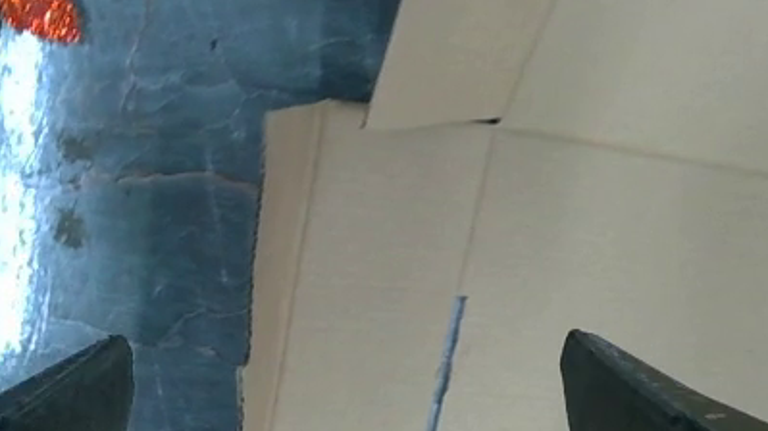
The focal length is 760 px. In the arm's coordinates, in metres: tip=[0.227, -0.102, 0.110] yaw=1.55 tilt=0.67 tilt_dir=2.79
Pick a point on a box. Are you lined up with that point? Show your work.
Box: at (709, 176)
Spot straight below the gripper: (272, 243)
Gap right in the image ≈ 0.162 m
Gap up in the image ≈ 0.016 m
Image right, in the arm's axes = (cos(yaw), sin(yaw)) = (cos(1.55), sin(1.55)) = (0.021, 1.000)
Image up, in the arm's axes = (-sin(yaw), cos(yaw)) = (-1.000, 0.021)
Move = gap right · image right + gap up · image up = 0.162 · (0.021, 1.000) + 0.016 · (-1.000, 0.021) = (-0.013, 0.162) m
Target = tip + move = (0.227, -0.102) + (-0.013, 0.162) = (0.214, 0.060) m
Length of the move = √((-0.013)² + 0.162²) = 0.163 m
Lined up (within 0.02 m)? 0.163 ≥ 0.02, so no
